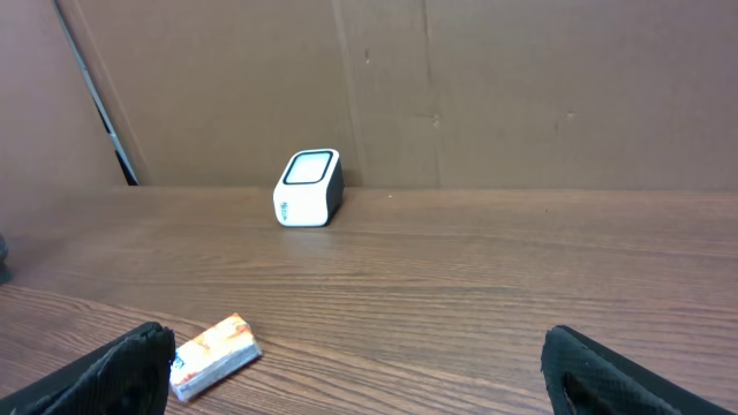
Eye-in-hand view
point (x=664, y=78) depth (from camera) ... 467 millimeters
lens-to-point (x=668, y=34) distance ... 445 millimeters
point (x=303, y=259) distance to camera ... 503 millimeters
point (x=129, y=339) depth ... 78 millimeters
distance camera to point (x=607, y=175) ... 544 millimeters
farther object (point (x=113, y=200) | point (x=367, y=284)) ... point (x=113, y=200)
point (x=113, y=200) distance from point (x=367, y=284) ... 763 millimeters
